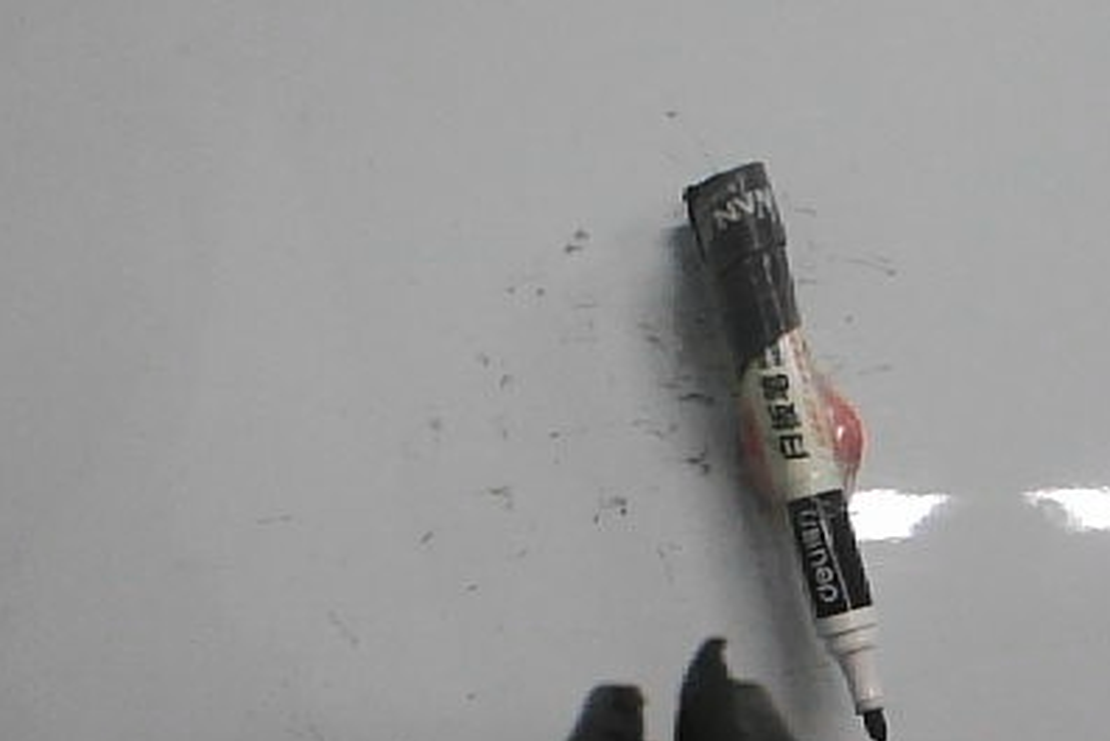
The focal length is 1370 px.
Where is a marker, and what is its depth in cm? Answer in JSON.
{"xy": [792, 490], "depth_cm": 31.9}
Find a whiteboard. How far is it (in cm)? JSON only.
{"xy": [127, 281], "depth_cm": 35.4}
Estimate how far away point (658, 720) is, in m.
0.346
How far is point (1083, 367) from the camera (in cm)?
34.8
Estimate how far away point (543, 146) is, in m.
0.354
